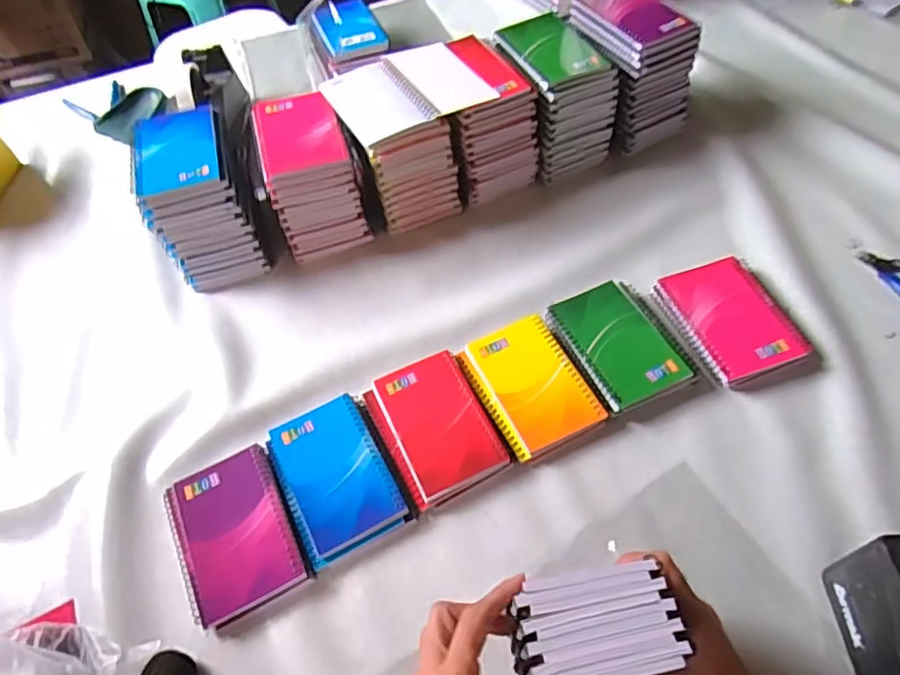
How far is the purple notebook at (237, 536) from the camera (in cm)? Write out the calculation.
Opposite edges: (204, 468), (256, 609)
Physical size ~ 12.8 cm
Size in pixels = sqrt((256 - 204)**2 + (609 - 468)**2) = 150 px
Focal length ~ 600 px
Distance = focal length * physical size / size in pixels = 600 * 12.8 / 150 = 51.2 cm
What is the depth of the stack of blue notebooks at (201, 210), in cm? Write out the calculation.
Opposite edges: (162, 115), (222, 290)
Physical size ~ 20.8 cm
Size in pixels = sqrt((222 - 162)**2 + (290 - 115)**2) = 185 px
Distance = focal length * physical size / size in pixels = 600 * 20.8 / 185 = 67.5 cm
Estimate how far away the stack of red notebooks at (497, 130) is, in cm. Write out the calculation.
Opposite edges: (472, 34), (482, 204)
Physical size ~ 20.5 cm
Size in pixels = sqrt((482 - 472)**2 + (204 - 34)**2) = 170 px
Distance = focal length * physical size / size in pixels = 600 * 20.5 / 170 = 72.4 cm
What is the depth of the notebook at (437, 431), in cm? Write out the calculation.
Opposite edges: (403, 367), (468, 488)
Physical size ~ 12.8 cm
Size in pixels = sqrt((468 - 403)**2 + (488 - 367)**2) = 137 px
Distance = focal length * physical size / size in pixels = 600 * 12.8 / 137 = 56.1 cm
